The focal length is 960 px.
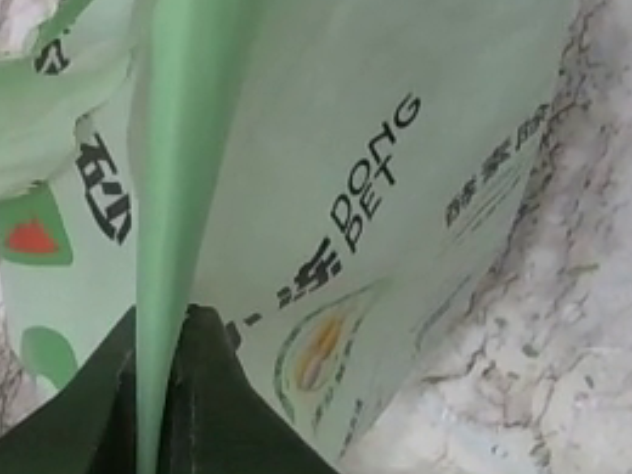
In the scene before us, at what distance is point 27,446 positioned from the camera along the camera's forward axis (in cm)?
8.7

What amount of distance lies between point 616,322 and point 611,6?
4.75 inches

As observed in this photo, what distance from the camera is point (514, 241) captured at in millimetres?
382

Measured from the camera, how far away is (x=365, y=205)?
0.190 m

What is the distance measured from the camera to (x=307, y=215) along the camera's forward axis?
0.177 m

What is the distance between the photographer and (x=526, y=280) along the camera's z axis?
1.252 ft

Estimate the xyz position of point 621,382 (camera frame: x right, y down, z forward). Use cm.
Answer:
(11.4, 5.5, 37.5)

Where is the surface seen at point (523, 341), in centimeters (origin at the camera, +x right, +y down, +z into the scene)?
(8.0, 4.0, 38.2)

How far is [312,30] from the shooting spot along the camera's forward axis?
0.156 m

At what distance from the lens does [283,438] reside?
3.60 inches

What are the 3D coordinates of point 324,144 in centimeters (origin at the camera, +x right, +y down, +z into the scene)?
(0.1, -1.7, 17.1)

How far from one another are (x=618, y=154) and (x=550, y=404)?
0.326 feet

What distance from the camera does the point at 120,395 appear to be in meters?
0.103

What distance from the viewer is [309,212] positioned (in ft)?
0.578
